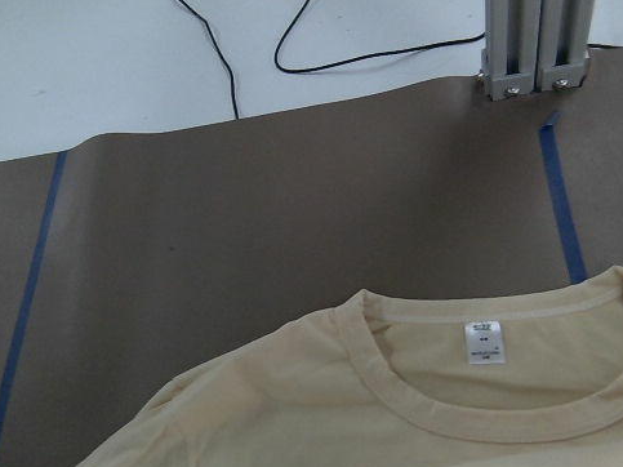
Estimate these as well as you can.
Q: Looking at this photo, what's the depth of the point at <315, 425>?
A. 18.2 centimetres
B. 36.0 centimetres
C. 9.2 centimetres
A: B.
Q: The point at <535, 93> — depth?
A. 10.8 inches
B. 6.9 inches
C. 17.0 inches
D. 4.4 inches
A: C.
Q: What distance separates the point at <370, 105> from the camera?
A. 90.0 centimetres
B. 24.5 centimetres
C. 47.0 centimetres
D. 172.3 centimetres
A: C.
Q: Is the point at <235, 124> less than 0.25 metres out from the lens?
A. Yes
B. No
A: B.
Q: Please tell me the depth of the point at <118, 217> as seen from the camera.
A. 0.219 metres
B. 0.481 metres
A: B.
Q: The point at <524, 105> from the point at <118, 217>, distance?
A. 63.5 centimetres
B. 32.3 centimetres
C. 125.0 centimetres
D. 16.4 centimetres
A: B.
